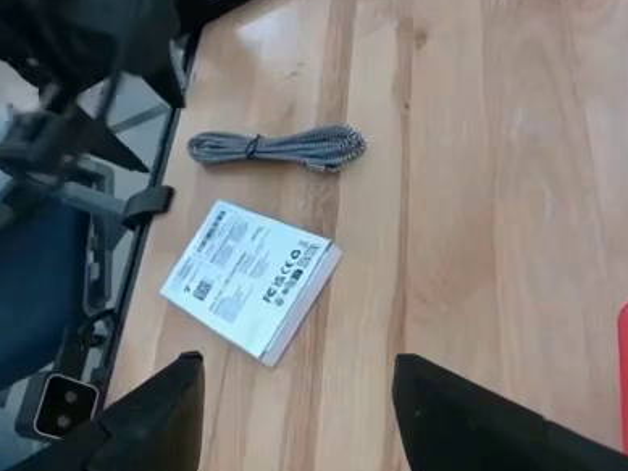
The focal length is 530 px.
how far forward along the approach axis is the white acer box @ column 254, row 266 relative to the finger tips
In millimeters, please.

228 millimeters

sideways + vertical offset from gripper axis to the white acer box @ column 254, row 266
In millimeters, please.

left 7 millimeters, down 53 millimeters

